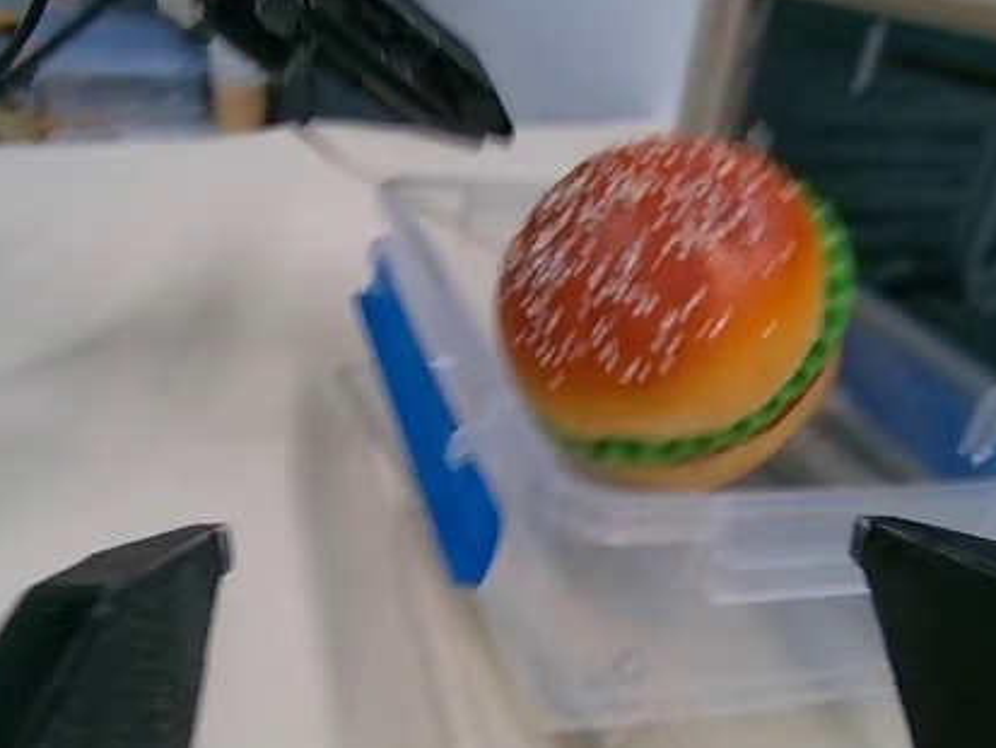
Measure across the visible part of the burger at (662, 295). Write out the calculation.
Real span ~ 8.6 cm
Opposite edges: (553, 186), (797, 430)
Apparent span = sqrt((797 - 553)**2 + (430 - 186)**2) = 345 px
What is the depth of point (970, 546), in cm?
8.4
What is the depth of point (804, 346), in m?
0.218
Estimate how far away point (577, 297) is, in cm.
22.4
